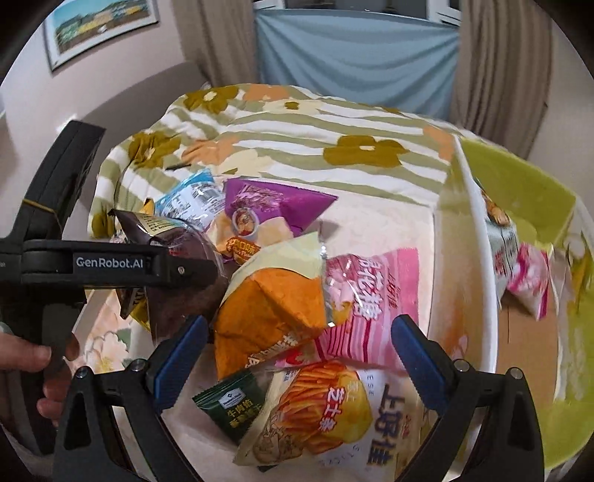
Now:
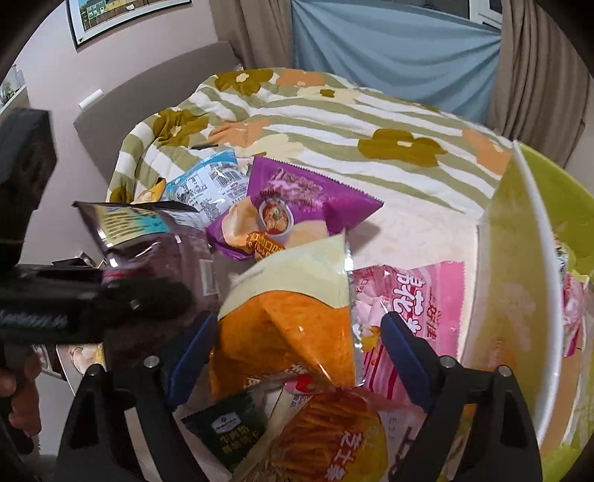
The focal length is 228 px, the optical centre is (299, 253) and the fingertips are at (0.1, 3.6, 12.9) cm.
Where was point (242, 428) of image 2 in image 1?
[246, 402]
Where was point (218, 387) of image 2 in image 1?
[223, 365]
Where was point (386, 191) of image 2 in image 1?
[349, 193]
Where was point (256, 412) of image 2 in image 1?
[257, 388]
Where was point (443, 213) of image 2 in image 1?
[400, 207]
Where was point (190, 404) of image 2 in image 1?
[199, 384]
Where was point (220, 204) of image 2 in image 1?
[204, 219]
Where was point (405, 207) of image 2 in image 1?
[366, 206]
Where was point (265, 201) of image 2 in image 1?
[236, 210]
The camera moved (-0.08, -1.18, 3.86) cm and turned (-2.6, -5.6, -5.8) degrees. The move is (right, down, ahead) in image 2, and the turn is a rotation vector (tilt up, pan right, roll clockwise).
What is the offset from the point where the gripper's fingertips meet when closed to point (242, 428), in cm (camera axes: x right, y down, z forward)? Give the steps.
Same point in image 1: (246, 402)
Lens distortion: too large to triangulate
Depth by eye ~ 11.2 cm
Right of the camera ~ -3.7 cm
Down from the camera ~ 11.4 cm
Offset = (right, down, depth) - fingertips = (-3.7, 11.4, 11.2) - (0.1, 3.6, 12.9) = (-3.8, 7.8, -1.7) cm
Between the fingers? no
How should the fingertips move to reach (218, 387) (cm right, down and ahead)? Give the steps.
Same point in image 1: (223, 365)
Lens distortion: too large to triangulate
Depth by eye ~ 11.2 cm
Right of the camera ~ -4.8 cm
Down from the camera ~ 8.0 cm
Offset = (right, down, depth) - fingertips = (-4.8, 8.0, 11.2) - (0.1, 3.6, 12.9) = (-4.9, 4.4, -1.7) cm
Between the fingers? no
